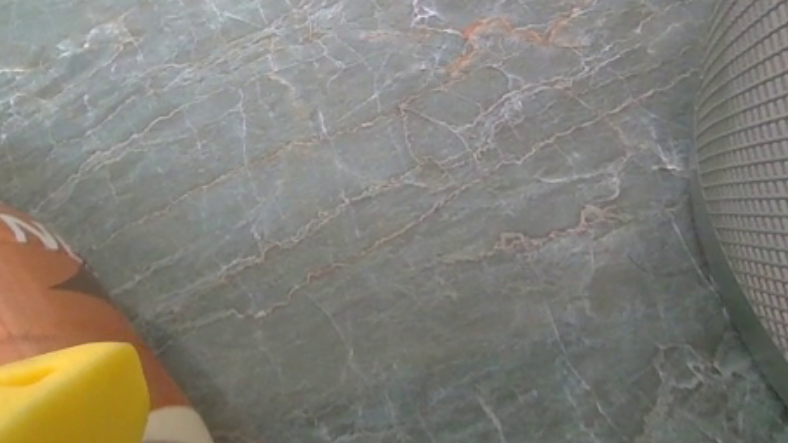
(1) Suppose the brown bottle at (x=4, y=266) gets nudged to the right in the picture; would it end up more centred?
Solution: Yes
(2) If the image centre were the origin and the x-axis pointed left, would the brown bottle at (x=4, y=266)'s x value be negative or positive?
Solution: Positive
